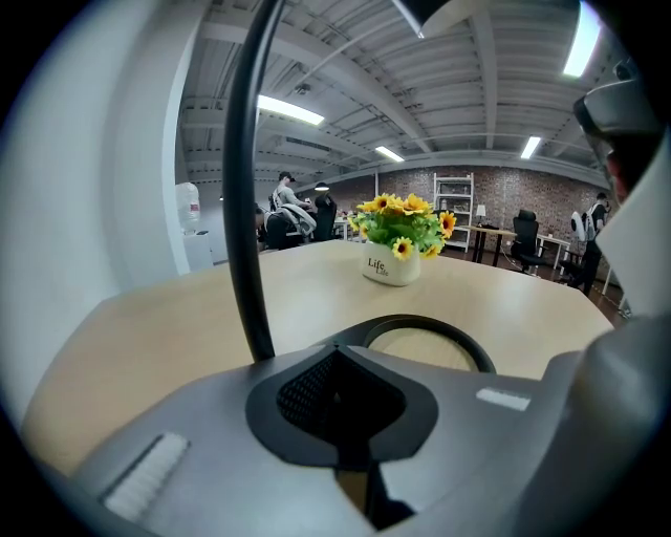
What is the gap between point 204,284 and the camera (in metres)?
0.31

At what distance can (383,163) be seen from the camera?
168.54 inches

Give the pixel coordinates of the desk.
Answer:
(158, 325)

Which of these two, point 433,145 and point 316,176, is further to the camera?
point 316,176

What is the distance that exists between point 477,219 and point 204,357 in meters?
4.92

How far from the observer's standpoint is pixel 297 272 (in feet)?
1.22

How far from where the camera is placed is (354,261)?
0.43 metres

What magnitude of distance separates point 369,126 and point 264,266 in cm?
399.0

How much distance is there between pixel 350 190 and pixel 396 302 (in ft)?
17.35

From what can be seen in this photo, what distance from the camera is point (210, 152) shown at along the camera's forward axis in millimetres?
2795

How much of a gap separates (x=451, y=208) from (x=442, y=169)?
3.827 ft

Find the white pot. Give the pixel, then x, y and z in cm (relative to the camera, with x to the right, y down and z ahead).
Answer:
[390,270], at (10.0, 0.6, 27.5)

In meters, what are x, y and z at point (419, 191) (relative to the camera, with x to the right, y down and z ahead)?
(2.453, -2.192, 3.995)

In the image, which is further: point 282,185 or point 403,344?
point 282,185

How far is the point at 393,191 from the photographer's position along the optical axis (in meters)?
4.43

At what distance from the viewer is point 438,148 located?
10.844 ft

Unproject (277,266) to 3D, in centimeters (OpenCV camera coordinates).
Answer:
(-15.9, 0.0, 41.8)

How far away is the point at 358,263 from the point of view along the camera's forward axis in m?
0.42

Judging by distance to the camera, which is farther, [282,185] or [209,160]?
[209,160]
